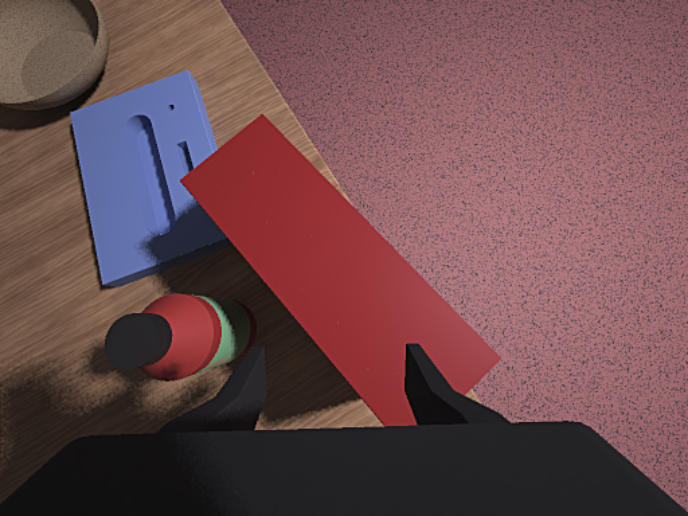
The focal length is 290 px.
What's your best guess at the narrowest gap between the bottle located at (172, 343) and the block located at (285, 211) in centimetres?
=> 4.7
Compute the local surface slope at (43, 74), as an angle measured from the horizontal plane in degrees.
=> 0
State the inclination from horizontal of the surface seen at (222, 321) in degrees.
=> 90
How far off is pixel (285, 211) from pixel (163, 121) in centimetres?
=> 23.1
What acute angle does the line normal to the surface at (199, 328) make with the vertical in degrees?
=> 56
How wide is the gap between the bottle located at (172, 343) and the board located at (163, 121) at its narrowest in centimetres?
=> 4.9
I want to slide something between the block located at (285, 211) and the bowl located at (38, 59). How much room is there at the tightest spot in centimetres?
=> 23.6
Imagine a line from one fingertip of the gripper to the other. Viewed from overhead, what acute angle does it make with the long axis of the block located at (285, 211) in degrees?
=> 49
